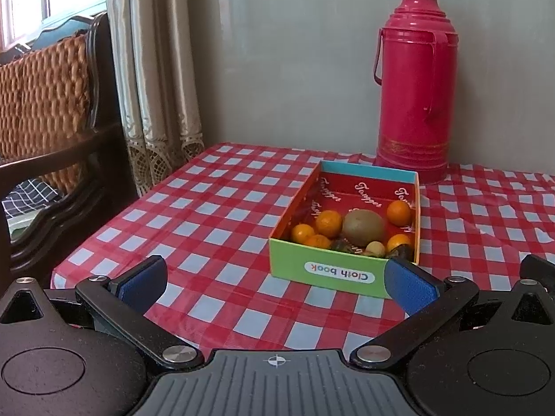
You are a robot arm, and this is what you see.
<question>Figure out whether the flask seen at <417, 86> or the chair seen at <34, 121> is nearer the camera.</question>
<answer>The flask.</answer>
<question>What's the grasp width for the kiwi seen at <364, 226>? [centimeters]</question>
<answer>About 5.7 centimeters.</answer>
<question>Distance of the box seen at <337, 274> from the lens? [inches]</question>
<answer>About 13.5 inches.</answer>
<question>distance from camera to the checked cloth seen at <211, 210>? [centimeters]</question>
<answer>About 52.6 centimeters.</answer>
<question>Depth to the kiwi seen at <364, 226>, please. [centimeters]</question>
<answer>About 40.9 centimeters.</answer>
